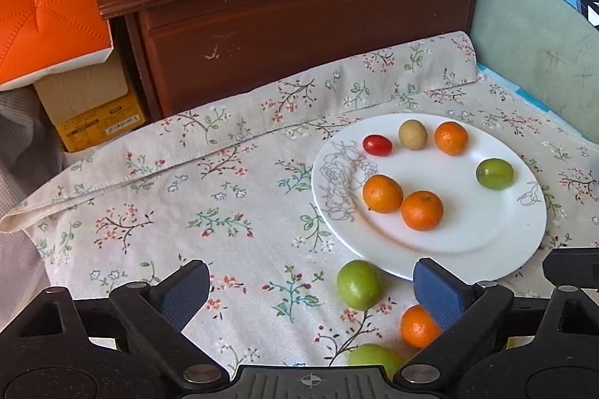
How wide does the hand have to open to take the green plum? I need it in m. Return JSON.
Answer:
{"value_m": 0.031}
Camera distance of the floral cloth? I need it in m. Return JSON.
Answer:
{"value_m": 0.318}
Give me the direct distance from the green plum seen at (358, 285) to the floral cloth seen at (192, 190). I need it in m. Return JSON.
Answer:
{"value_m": 0.174}
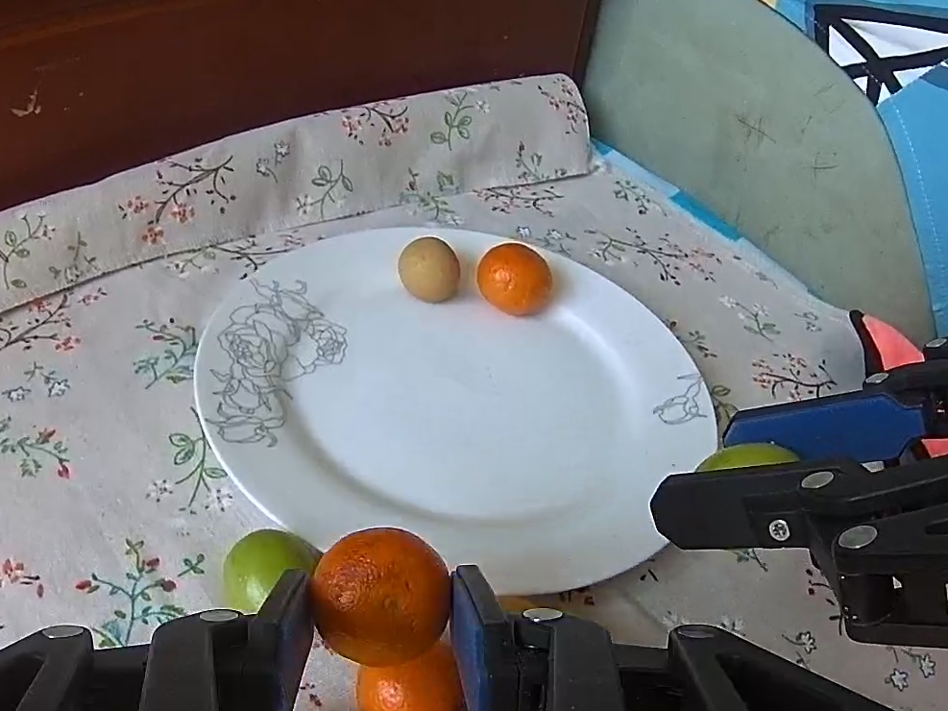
How wide does the hand have to open to take the small tan fruit? I need it in m. Return JSON.
Answer:
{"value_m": 0.027}
Camera distance of the white plate? I need it in m. Return JSON.
Answer:
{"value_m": 0.260}
Give me the direct distance from the white plate seen at (464, 441) to the dark wooden cabinet seen at (232, 36). I need it in m. Return JSON.
Answer:
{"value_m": 0.235}
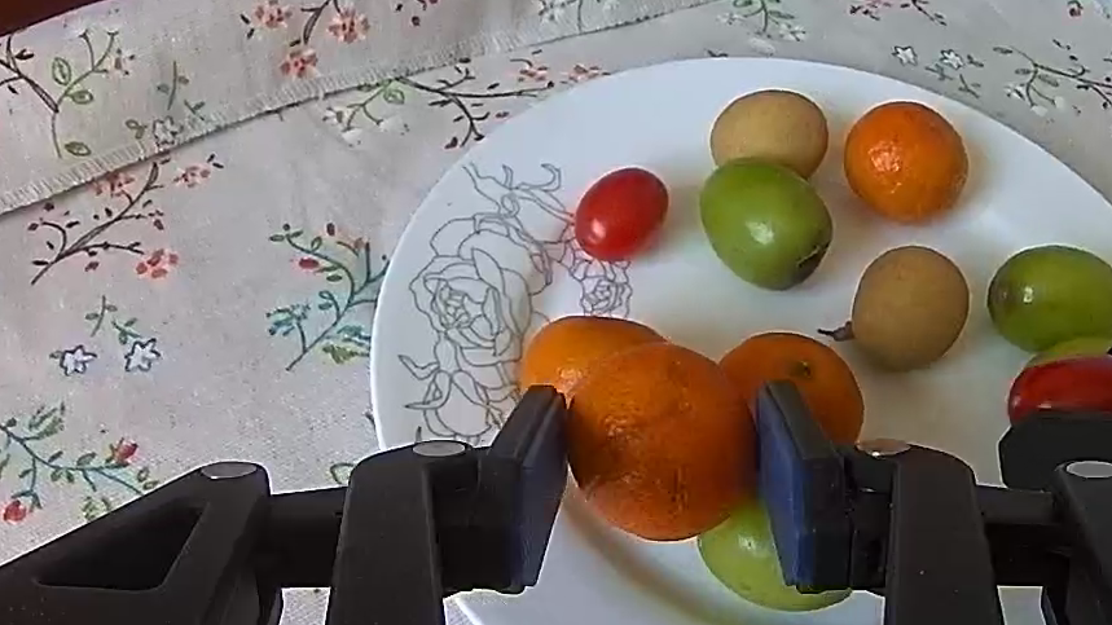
How wide does the hand have to open to take the cherry tomato? I need it in m. Return JSON.
Answer:
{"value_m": 0.020}
Camera distance of the cherry tomato? I need it in m. Return JSON.
Answer:
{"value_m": 0.227}
Give me the direct distance from the cherry tomato seen at (622, 211) to the white plate seen at (461, 277). I need it in m. Return JSON.
Answer:
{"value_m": 0.041}
